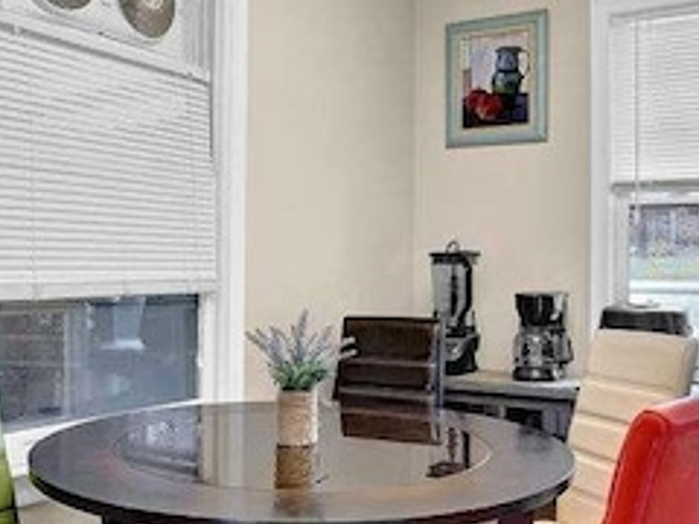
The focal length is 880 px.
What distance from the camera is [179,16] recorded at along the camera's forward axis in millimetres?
2682

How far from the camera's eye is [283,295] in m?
3.03

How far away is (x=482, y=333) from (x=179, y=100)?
1.68m

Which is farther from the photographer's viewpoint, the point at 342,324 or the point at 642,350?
the point at 342,324

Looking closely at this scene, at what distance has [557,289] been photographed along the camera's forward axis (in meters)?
3.52

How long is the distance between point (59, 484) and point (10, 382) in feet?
2.54

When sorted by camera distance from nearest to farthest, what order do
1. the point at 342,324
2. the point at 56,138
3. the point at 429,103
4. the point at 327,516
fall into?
the point at 327,516, the point at 56,138, the point at 342,324, the point at 429,103

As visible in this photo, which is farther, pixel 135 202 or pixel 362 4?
pixel 362 4

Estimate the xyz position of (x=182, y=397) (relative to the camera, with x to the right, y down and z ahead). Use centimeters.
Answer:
(-52, 42, 273)

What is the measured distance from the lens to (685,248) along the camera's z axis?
3.34m

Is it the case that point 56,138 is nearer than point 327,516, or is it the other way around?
point 327,516

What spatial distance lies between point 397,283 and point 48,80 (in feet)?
6.23

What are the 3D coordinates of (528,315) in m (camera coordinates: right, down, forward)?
(0.66, 0.20, 3.31)

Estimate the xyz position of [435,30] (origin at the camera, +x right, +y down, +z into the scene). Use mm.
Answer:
(369, -1011, 3830)

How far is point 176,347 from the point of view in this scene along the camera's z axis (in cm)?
272

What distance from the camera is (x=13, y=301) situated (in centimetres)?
214

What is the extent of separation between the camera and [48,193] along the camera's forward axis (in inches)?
86.6

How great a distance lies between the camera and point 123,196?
2.44 m

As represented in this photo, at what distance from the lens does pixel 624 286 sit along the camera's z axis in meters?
3.42

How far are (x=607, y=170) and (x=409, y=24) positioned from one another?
108 cm

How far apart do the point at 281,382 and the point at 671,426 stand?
914 millimetres

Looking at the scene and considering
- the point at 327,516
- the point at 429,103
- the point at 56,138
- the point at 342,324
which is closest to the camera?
the point at 327,516

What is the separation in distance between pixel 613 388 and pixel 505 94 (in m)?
1.70
